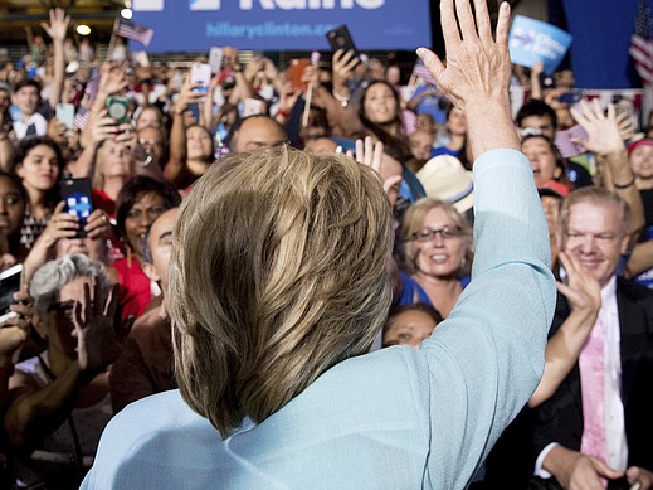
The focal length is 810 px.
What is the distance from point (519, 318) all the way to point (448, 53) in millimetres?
519

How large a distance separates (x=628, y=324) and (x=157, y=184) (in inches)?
83.8

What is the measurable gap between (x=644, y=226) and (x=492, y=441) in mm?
3913

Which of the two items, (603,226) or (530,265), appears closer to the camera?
(530,265)

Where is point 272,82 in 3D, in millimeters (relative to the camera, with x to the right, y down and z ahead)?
(-644, -1934, 9519)

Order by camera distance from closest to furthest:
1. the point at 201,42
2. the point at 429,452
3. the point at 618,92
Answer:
the point at 429,452 < the point at 201,42 < the point at 618,92

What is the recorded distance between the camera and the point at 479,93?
1389 millimetres

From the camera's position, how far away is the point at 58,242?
3516mm

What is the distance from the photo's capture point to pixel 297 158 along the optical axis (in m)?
1.17

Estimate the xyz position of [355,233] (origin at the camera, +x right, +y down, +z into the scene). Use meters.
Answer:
(0.04, -0.02, 1.15)

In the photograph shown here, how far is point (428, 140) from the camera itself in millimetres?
6258

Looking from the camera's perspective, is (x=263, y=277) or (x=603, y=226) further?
(x=603, y=226)

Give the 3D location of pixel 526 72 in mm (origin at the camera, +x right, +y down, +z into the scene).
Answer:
(2369, -2051, 9708)

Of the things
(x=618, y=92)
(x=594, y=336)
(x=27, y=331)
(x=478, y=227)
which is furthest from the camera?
(x=618, y=92)

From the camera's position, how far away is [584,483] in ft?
8.70

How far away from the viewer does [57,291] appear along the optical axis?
9.59ft

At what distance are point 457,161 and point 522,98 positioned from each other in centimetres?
374

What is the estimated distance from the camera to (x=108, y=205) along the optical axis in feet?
14.2

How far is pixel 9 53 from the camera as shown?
23272mm

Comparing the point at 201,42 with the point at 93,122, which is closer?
the point at 93,122

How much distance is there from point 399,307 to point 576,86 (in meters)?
11.2

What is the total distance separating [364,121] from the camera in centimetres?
496

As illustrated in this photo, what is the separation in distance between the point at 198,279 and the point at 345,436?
295 millimetres
